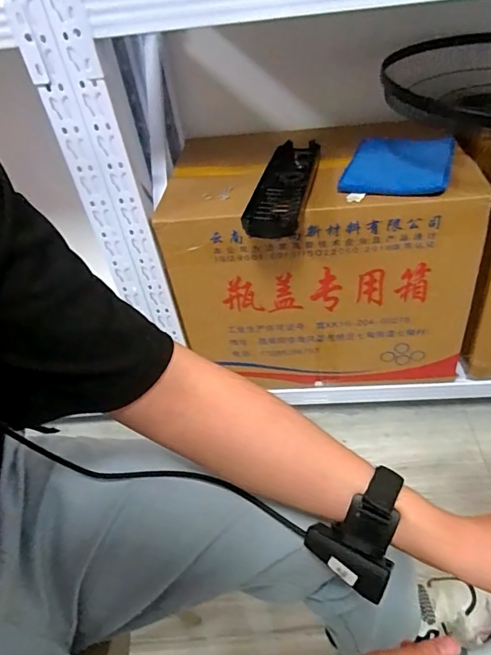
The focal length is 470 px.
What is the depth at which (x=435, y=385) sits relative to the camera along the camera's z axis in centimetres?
104.4

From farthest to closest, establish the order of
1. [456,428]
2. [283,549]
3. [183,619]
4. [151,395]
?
1. [456,428]
2. [183,619]
3. [283,549]
4. [151,395]

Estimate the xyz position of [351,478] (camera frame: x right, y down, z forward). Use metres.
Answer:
(0.078, 0.111, 0.342)

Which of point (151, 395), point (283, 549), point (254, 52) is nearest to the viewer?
point (151, 395)

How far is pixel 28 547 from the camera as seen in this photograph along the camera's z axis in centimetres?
43.5

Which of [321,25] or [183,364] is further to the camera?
[321,25]

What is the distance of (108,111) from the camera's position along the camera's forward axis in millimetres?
707

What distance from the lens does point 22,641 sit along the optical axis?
0.386m

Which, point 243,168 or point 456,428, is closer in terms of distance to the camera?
point 243,168

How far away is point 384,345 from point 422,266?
8.03 inches

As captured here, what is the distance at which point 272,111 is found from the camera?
3.548ft

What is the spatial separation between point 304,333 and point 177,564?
58.9cm

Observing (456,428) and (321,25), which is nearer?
(321,25)

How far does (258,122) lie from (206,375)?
903 mm

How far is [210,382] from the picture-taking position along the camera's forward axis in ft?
1.208

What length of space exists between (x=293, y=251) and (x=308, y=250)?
2.7cm

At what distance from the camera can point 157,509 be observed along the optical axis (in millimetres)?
443

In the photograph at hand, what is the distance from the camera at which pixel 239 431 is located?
0.356 meters

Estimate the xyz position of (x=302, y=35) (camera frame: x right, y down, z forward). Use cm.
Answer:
(11.6, -59.4, 93.7)

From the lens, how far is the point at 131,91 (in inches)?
41.46

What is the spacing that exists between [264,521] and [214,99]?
97.3 centimetres

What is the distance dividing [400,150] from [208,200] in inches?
14.42

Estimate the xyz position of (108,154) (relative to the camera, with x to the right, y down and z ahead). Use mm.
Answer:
(-215, -275, 753)
